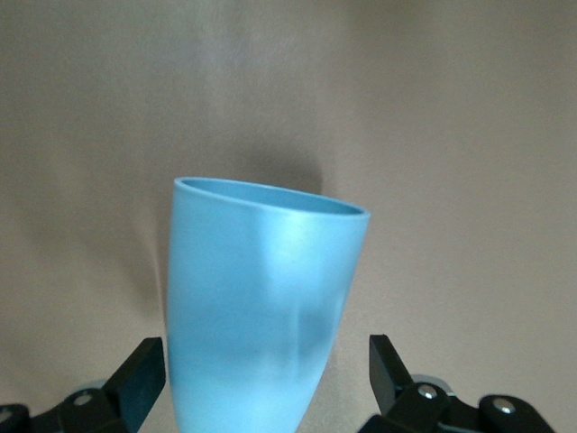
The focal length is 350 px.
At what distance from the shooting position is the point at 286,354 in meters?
0.12

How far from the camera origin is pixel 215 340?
0.12 metres

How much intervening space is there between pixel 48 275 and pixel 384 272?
0.18 metres

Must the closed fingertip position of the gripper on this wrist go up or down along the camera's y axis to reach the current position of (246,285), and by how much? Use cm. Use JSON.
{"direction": "up", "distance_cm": 3.8}

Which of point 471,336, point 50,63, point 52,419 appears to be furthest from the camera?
point 471,336

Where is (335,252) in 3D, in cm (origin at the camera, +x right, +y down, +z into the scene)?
(1.7, 1.3, 12.9)

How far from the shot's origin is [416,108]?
195 mm

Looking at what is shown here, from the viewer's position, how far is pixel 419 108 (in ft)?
0.64

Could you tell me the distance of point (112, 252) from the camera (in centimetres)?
17.4

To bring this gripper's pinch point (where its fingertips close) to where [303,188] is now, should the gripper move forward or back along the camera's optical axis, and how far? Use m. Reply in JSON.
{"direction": "forward", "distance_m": 0.025}

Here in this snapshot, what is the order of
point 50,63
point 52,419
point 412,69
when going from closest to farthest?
point 52,419 → point 50,63 → point 412,69

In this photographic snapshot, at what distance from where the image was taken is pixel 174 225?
12.9 cm

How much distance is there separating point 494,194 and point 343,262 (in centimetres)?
12.7

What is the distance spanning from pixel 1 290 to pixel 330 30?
0.688ft

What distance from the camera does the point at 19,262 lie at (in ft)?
0.55

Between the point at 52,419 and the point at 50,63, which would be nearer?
the point at 52,419

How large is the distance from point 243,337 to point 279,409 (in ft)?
0.11

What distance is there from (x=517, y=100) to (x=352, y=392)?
0.20 meters

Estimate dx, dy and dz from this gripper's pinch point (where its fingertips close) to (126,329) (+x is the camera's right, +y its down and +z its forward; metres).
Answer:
(-0.074, -0.002, 0.015)

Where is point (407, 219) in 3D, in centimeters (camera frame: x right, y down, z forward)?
(6.7, 0.1, 19.9)

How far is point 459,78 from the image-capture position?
0.651 feet

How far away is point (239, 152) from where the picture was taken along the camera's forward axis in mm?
181

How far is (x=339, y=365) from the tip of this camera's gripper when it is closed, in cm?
6.0

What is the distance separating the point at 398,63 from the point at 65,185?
0.603 ft

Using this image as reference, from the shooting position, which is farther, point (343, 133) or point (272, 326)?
point (343, 133)

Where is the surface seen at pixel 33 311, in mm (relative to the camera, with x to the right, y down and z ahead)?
(-127, 46, 170)

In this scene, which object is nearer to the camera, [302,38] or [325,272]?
[325,272]
